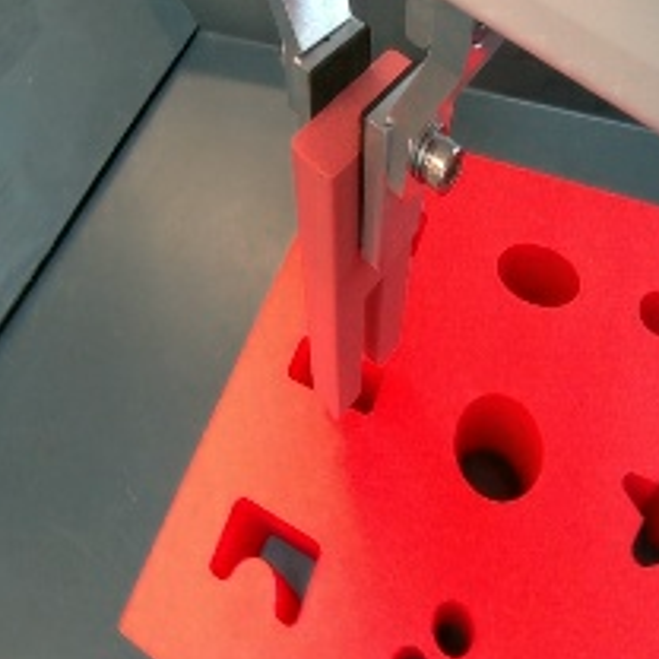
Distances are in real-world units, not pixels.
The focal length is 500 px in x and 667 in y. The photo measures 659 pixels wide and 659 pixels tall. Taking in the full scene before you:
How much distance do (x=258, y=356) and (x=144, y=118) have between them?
0.246 metres

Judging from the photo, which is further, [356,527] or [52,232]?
[52,232]

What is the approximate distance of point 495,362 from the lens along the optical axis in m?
0.218

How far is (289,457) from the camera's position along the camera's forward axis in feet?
0.713

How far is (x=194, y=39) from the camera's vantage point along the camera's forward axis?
43.5cm

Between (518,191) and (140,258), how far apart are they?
0.811ft

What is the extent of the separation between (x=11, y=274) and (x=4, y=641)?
0.180 m

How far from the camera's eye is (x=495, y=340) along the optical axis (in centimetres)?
22.2

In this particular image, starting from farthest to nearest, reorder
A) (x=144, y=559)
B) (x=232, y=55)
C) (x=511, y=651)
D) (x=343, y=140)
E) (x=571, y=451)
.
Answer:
1. (x=232, y=55)
2. (x=144, y=559)
3. (x=571, y=451)
4. (x=511, y=651)
5. (x=343, y=140)

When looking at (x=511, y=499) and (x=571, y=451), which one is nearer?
(x=571, y=451)

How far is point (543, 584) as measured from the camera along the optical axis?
0.182 metres

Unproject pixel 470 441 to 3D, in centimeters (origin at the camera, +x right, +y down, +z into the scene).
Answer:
(6.6, 4.0, 23.3)

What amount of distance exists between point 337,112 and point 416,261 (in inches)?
5.16

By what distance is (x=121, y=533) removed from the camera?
0.269 m

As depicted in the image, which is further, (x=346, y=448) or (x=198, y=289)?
(x=198, y=289)

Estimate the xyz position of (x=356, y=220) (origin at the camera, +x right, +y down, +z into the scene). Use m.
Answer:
(0.007, -0.022, 0.133)

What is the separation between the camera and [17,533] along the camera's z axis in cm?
27.9

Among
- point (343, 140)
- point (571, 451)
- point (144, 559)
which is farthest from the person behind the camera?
point (144, 559)

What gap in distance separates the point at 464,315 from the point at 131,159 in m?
0.285

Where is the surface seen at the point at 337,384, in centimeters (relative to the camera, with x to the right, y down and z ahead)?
(0.3, 1.5, 18.2)

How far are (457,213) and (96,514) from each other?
23.1 cm

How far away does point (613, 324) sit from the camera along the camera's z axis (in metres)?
0.216

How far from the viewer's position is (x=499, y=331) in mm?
224
